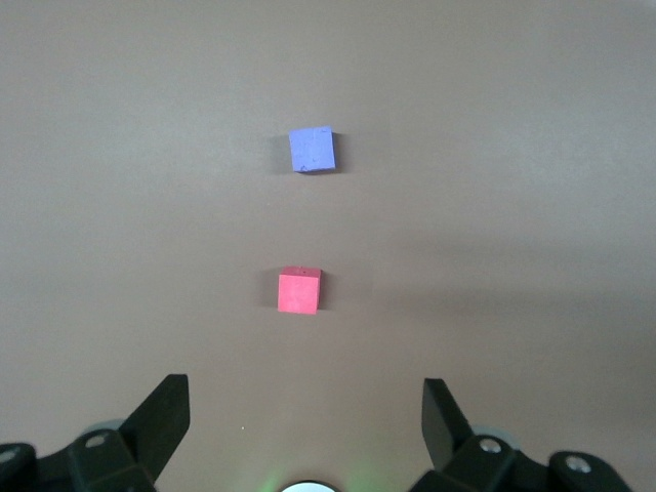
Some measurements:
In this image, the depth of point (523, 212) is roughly 64 cm.
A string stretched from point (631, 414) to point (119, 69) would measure 103 cm.
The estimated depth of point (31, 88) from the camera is 63 cm.
